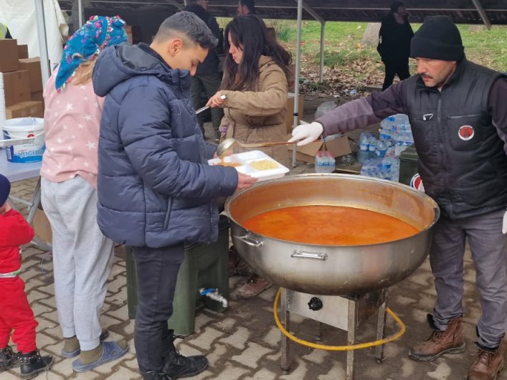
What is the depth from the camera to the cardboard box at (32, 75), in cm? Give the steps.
Edge pixels: (28, 57), (33, 92)
True size parallel to the image plane ≈ 36.8 cm
Apparent size = sqrt((33 - 28)^2 + (92 - 57)^2) = 35 px
Focal length ≈ 570 px
Distance = focal length * true size / apparent size = 570 * 36.8 / 35 = 599.3 cm
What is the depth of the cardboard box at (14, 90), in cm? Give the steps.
Edge pixels: (16, 70), (16, 104)
True size parallel to the image plane ≈ 33.2 cm
Apparent size = 104 - 70 = 34 px
Distance = focal length * true size / apparent size = 570 * 33.2 / 34 = 556.6 cm
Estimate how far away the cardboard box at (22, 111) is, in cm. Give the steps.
Edge pixels: (5, 110), (43, 108)
True size parallel to the image plane ≈ 37.6 cm
Apparent size = sqrt((43 - 5)^2 + (110 - 108)^2) = 38 px
Distance = focal length * true size / apparent size = 570 * 37.6 / 38 = 564.0 cm
